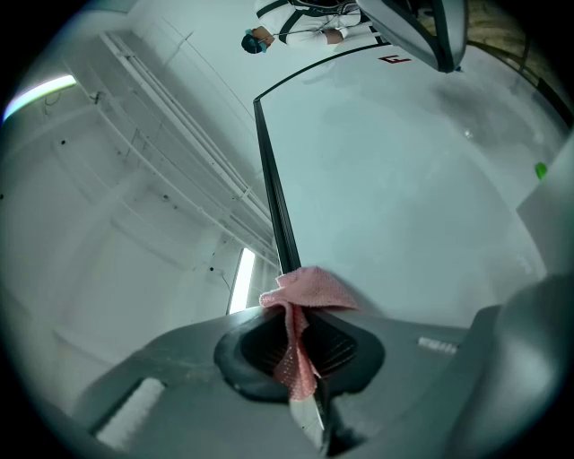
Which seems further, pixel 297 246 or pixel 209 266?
pixel 209 266

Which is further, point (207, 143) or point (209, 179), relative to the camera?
point (209, 179)

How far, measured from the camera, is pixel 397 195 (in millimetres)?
112

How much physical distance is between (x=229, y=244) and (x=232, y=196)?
0.859 meters

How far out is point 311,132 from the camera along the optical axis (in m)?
0.156

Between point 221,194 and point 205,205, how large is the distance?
316 millimetres

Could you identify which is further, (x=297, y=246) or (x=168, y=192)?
(x=168, y=192)

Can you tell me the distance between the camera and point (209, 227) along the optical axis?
2.061 meters

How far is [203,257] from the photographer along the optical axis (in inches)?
71.25

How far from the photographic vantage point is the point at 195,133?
124.8cm

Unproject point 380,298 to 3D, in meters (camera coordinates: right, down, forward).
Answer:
(0.083, 0.060, 0.101)

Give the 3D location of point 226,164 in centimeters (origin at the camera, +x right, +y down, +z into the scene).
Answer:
(-83.5, -91.9, 160.3)

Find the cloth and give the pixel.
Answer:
(304, 292)

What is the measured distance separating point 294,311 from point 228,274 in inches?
92.32

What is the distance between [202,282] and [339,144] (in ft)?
7.092

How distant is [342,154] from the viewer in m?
0.137

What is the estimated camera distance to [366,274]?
0.110 meters

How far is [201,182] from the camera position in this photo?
1.773 metres
